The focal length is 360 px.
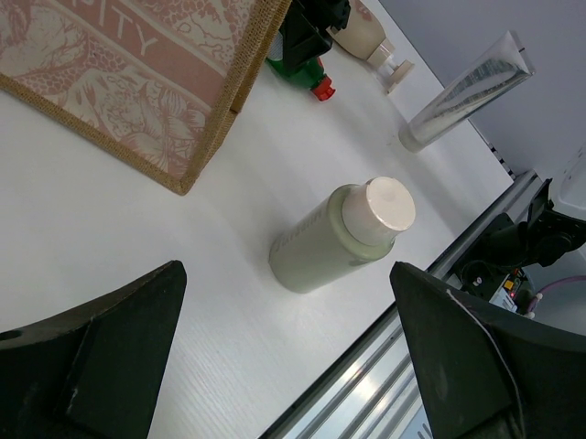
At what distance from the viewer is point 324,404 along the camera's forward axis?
347mm

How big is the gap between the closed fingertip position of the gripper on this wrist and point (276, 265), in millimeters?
221

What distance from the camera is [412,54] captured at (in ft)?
2.352

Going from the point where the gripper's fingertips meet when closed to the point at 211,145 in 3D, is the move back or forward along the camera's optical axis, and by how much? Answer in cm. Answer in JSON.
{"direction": "forward", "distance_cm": 16.0}

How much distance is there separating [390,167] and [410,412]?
0.326 meters

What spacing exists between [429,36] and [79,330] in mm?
899

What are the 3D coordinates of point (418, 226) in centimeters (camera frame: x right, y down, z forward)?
(18.0, 0.5, 51.4)

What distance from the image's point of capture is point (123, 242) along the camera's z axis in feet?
1.045

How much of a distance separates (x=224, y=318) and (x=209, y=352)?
0.108 ft

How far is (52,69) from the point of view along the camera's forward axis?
30.7 centimetres

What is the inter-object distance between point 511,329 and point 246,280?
0.301 m

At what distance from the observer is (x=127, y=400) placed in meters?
0.098

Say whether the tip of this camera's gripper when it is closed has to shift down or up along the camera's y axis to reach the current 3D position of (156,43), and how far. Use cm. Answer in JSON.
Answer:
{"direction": "up", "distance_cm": 14.7}

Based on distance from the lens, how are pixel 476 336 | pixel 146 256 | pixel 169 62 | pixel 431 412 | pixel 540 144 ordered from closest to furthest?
1. pixel 476 336
2. pixel 431 412
3. pixel 169 62
4. pixel 146 256
5. pixel 540 144

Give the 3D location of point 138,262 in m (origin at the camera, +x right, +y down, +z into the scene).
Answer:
(-0.139, 0.035, 0.318)

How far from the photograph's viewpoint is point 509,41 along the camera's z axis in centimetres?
44.6

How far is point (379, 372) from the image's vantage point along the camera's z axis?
390 millimetres

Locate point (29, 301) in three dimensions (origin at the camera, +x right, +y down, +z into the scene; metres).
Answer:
(-0.202, 0.060, 0.270)

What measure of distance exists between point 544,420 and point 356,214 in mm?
208

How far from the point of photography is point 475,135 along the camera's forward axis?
27.67 inches

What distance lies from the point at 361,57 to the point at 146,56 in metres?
0.425

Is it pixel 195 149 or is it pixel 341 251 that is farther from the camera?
pixel 195 149

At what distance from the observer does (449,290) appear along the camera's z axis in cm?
10.7

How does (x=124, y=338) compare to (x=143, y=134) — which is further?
(x=143, y=134)

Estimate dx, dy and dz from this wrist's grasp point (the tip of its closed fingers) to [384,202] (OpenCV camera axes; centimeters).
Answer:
(6.9, -3.4, 11.6)

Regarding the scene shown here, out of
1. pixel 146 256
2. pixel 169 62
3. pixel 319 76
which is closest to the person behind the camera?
pixel 169 62

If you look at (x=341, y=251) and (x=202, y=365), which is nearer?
(x=341, y=251)
